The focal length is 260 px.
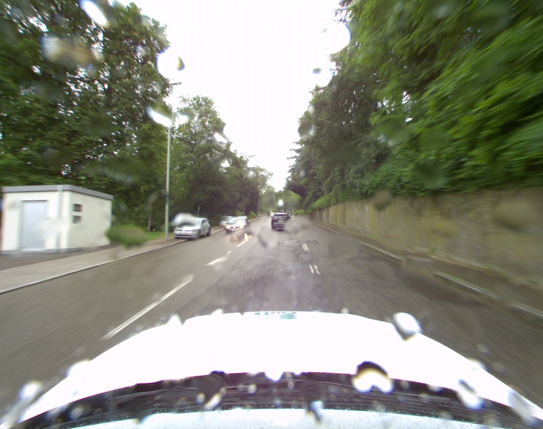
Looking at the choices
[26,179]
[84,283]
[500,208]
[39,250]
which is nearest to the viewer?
[500,208]

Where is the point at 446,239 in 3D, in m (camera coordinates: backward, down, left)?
(-8.05, 0.74, -5.35)

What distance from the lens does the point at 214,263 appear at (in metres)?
8.19

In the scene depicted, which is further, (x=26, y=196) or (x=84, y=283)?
(x=26, y=196)

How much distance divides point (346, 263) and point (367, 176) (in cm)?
868

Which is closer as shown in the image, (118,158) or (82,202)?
(82,202)

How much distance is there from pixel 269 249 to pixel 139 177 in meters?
14.3

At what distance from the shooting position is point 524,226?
532cm

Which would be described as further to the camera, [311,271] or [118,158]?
[118,158]

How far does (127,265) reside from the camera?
8658 millimetres

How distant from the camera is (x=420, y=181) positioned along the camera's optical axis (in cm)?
839

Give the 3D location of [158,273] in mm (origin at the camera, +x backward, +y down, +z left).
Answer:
(-7110, 1565, 3029)

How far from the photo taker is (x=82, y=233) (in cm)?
1276

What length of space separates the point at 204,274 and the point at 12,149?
18.9 metres

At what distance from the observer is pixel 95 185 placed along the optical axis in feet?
59.9

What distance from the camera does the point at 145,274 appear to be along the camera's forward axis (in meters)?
7.07

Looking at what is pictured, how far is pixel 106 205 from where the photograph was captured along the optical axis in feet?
48.0

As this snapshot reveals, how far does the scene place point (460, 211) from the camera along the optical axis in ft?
24.1

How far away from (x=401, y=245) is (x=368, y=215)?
16.8 ft

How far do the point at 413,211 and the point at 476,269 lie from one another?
164 inches

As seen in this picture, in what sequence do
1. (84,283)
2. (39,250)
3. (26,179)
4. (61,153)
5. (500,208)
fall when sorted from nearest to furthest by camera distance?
(500,208)
(84,283)
(39,250)
(26,179)
(61,153)

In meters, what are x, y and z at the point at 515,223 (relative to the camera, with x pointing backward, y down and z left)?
(-5.56, 0.20, -5.17)

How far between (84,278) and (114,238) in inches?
434
